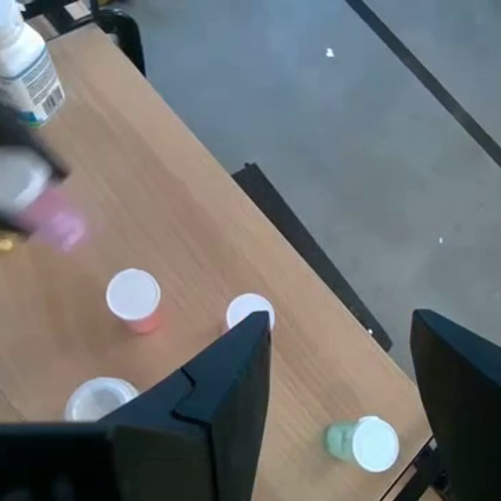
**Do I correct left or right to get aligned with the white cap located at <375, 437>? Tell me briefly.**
My answer: right.

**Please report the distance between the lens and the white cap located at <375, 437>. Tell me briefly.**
239 millimetres or so.

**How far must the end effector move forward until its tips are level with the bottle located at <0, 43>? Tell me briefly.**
I'd say 181 millimetres.

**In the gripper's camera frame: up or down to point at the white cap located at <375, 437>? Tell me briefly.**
Should be down.

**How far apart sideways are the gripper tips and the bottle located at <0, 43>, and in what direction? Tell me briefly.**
Roughly 183 millimetres to the left for the bottle located at <0, 43>.

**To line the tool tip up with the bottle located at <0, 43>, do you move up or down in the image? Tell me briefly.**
It's up.

